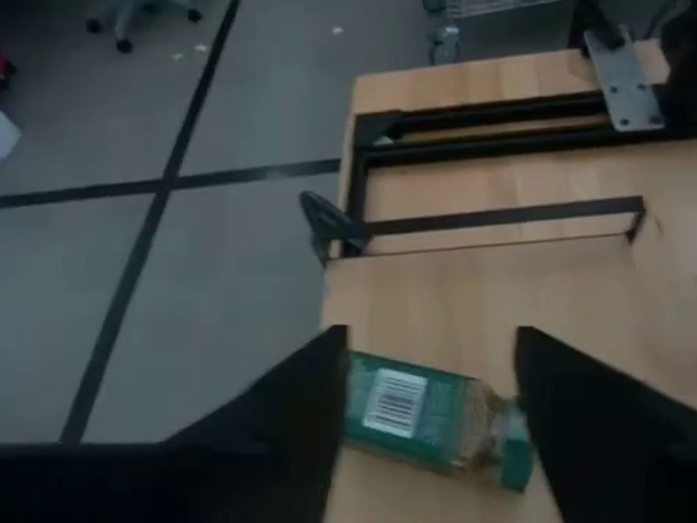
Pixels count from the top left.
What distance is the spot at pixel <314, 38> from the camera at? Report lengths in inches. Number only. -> 86.8
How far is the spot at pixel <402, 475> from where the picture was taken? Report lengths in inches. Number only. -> 9.5
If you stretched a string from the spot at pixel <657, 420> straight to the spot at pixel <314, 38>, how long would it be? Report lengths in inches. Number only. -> 94.5
